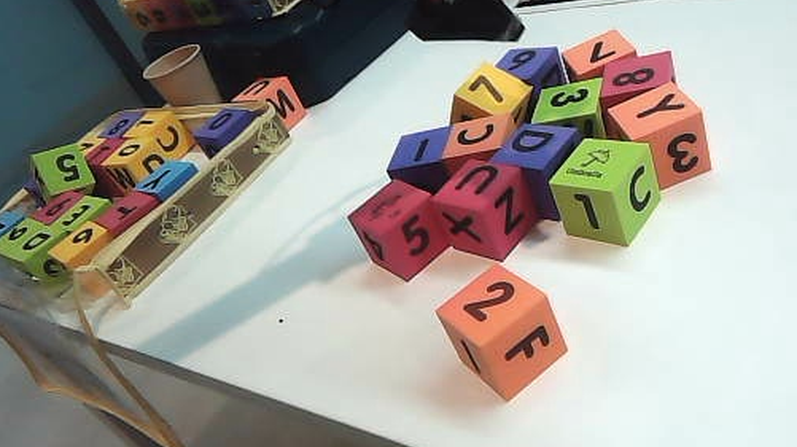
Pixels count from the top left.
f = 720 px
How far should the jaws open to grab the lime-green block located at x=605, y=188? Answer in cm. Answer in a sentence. Width-wise, the lime-green block located at x=605, y=188 comes in at 7.5 centimeters.
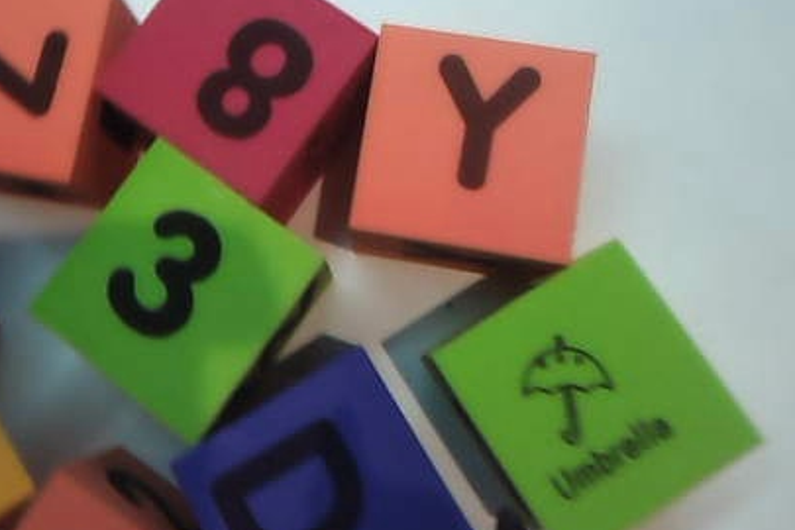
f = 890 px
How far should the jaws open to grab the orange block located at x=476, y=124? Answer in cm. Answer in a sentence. Width-wise, the orange block located at x=476, y=124 comes in at 4.9 centimeters.
